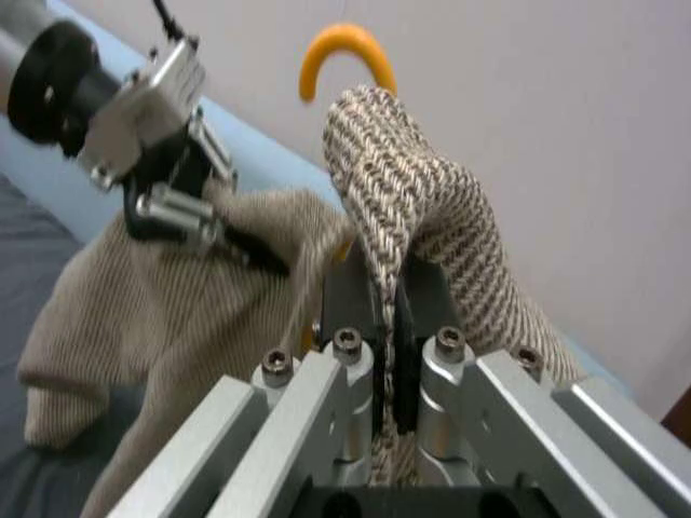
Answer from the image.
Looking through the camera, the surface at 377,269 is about 11.0cm away.
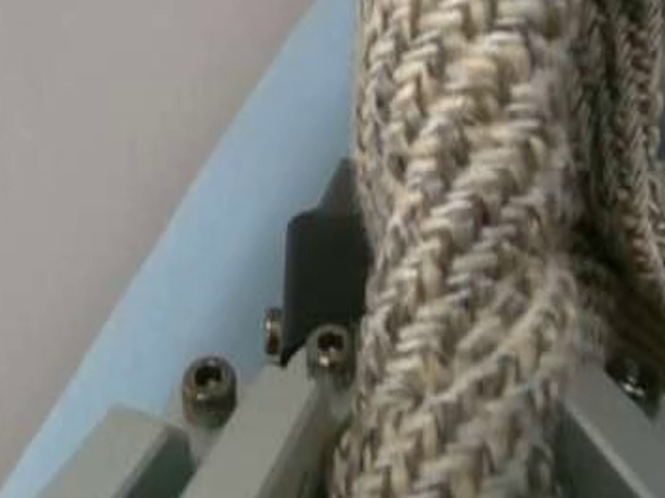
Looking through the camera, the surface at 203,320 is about 46.7cm away.
